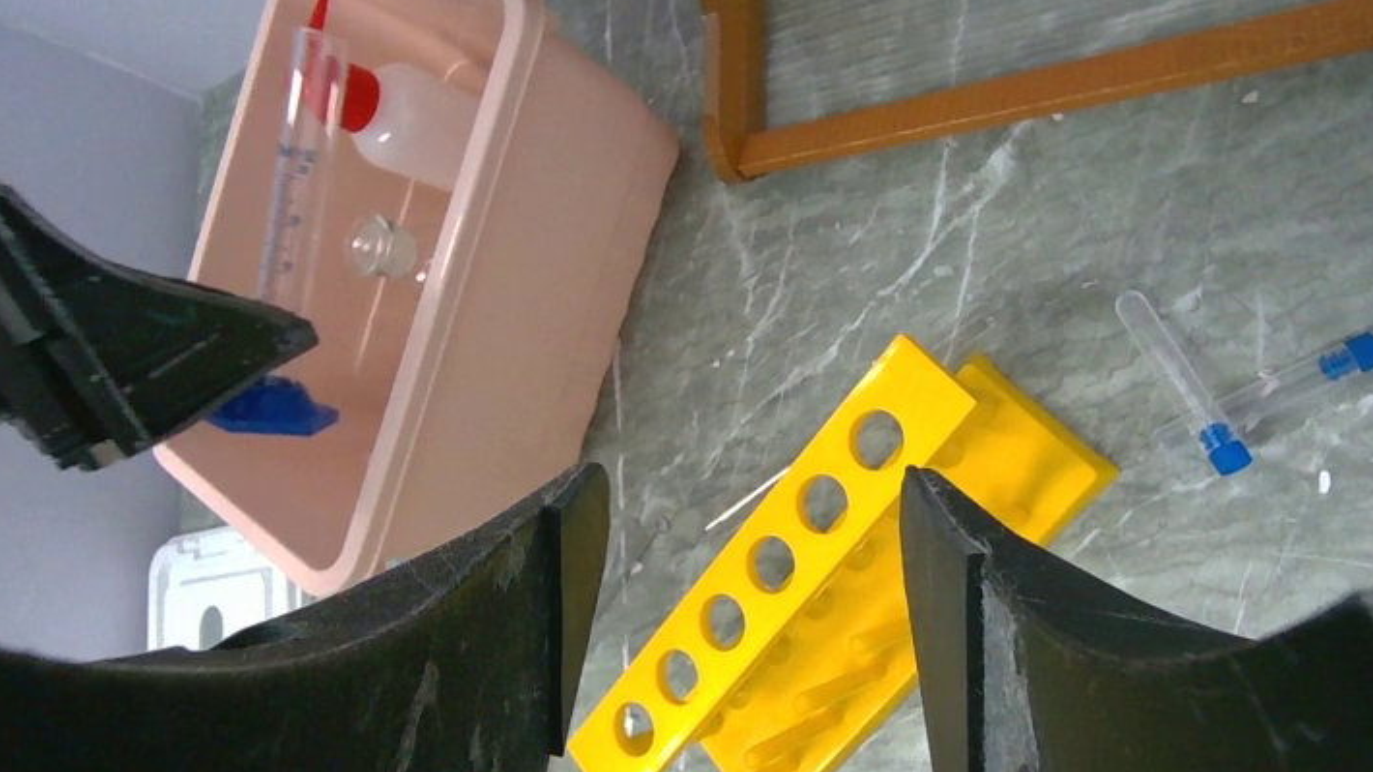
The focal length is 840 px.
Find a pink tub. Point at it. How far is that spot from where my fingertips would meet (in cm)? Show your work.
Where the fingertips would meet: pixel (752, 488), depth ≈ 14.9 cm
Pink tub: pixel (459, 362), depth ≈ 37.2 cm
Ahead = object depth − fingertip depth = 37.2 − 14.9 = 22.3 cm
Right of the fingertips ≈ -13.9 cm
Down from the fingertips ≈ -2.8 cm
Distance = √(ahead² + right² + down²) = √(22.3² + (-13.9)² + (-2.8)²) = 26.4 cm
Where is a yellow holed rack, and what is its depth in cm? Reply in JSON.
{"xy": [807, 678], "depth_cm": 38.8}
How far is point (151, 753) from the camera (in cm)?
4.8
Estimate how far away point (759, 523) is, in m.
0.322
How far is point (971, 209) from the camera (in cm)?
38.7
